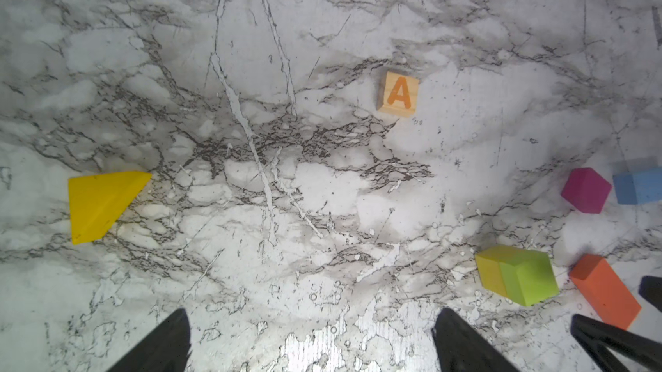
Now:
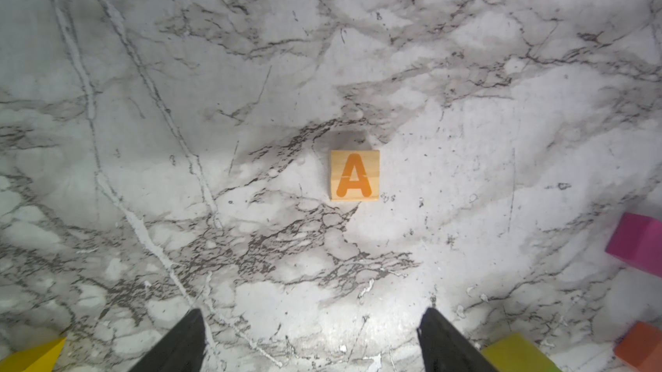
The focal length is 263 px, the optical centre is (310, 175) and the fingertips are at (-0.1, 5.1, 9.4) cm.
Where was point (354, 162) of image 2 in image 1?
[401, 82]
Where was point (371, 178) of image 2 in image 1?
[411, 96]
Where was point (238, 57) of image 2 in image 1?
[329, 3]
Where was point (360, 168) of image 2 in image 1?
[405, 88]
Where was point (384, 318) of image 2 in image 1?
[405, 213]
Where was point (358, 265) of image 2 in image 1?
[391, 166]
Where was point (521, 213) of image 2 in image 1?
[506, 154]
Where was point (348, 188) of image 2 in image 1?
[395, 99]
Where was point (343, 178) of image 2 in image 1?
[392, 91]
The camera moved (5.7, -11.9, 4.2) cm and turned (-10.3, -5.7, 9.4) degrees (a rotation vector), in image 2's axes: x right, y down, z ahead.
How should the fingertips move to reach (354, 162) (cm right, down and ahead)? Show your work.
Same point in image 1: (401, 82)
Lens distortion: small
Without the rotation = (401, 82) rotated by (10.3, 5.7, -9.4) degrees = (418, 1)
Parallax in y = 1 - 162 = -161 px
Pixels from centre = 1 - 175 = -174 px
Depth = (focal length * move down - pixels from centre * move ahead) / parallax = (263 * (-11.9) - (-174) * 4.2) / (-161) = (-3129.7 - (-730.8)) / (-161) = -2398.9 / (-161) = 14.9 cm
Right of the camera = (x - centre x) * depth / focal length = (354 - 310) * 14.9 / 263 = 2.5 cm
Down from the camera = (y - centre y) * depth / focal length = (162 - 175) * 14.9 / 263 = -0.7 cm
From the fingertips = (right, down, depth) - fingertips = (2.5, -0.7, 14.9) - (-0.1, 5.1, 9.4) = (2.6, -5.8, 5.5) cm
Between the fingers? no
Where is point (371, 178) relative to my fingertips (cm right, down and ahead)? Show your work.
Same point in image 1: (411, 96)
Lens distortion: small
Without the rotation = (411, 96) rotated by (10.3, 5.7, -9.4) degrees = (432, 16)
Parallax in y = 16 - 178 = -162 px
Pixels from centre = 16 - 175 = -159 px
Depth = (focal length * move down - pixels from centre * move ahead) / parallax = (263 * (-11.9) - (-159) * 4.2) / (-162) = (-3129.7 - (-667.8)) / (-162) = -2461.9 / (-162) = 15.2 cm
Right of the camera = (x - centre x) * depth / focal length = (371 - 310) * 15.2 / 263 = 3.5 cm
Down from the camera = (y - centre y) * depth / focal length = (178 - 175) * 15.2 / 263 = 0.2 cm
From the fingertips = (right, down, depth) - fingertips = (3.5, 0.2, 15.2) - (-0.1, 5.1, 9.4) = (3.6, -4.9, 5.8) cm
Between the fingers? no
